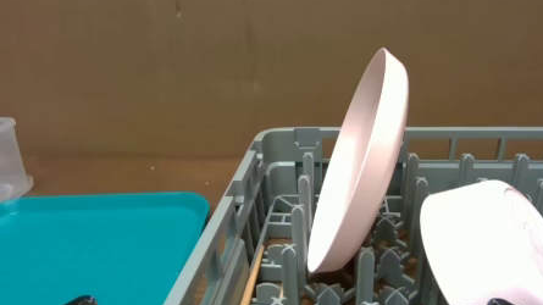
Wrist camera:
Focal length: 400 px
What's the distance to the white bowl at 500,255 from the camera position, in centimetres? 21.6
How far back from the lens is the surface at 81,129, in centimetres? 67.8
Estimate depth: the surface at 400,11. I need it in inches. 21.0
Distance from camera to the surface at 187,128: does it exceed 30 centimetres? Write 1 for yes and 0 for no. 1
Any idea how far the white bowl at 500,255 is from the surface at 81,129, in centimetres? 65.1
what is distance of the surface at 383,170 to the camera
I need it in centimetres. 23.8
